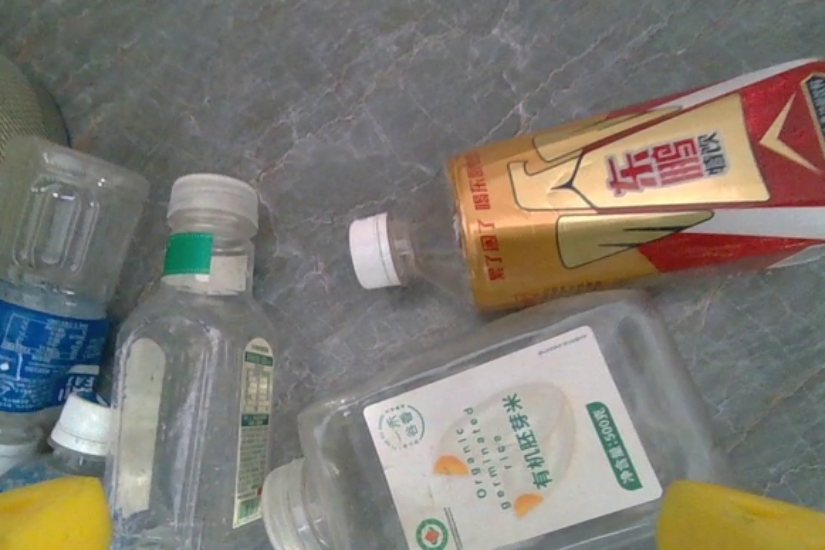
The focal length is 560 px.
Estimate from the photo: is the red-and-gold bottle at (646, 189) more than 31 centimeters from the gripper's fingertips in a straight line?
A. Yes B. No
B
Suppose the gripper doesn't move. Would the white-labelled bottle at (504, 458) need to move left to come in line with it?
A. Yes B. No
A
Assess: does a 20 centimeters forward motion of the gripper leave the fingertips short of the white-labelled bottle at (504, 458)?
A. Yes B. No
B
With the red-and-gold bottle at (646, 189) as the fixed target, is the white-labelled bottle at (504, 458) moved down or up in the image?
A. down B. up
B
